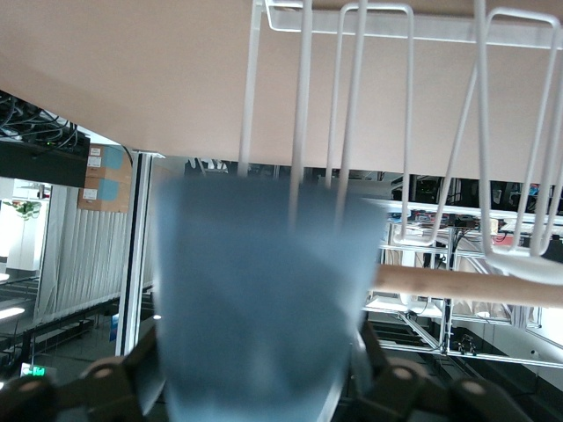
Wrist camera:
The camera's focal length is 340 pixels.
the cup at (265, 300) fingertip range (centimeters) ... 7.6
